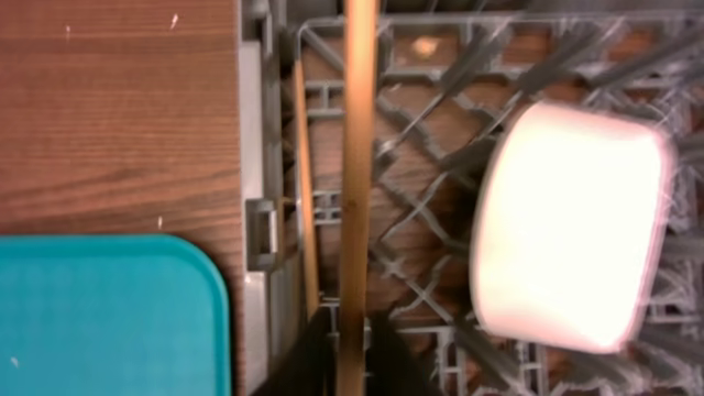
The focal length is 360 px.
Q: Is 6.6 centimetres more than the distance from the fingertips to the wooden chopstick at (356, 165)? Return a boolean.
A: True
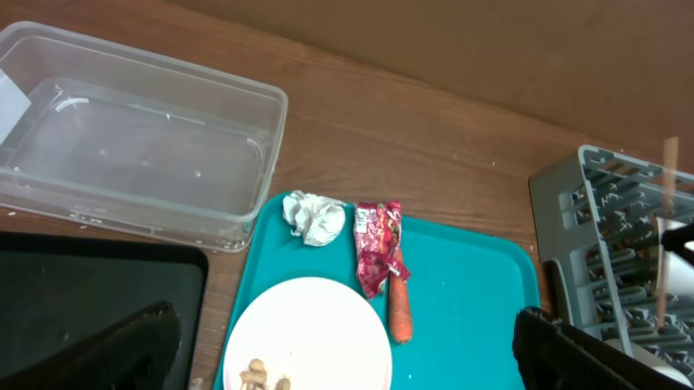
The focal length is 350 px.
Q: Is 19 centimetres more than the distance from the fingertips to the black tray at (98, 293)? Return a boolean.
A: False
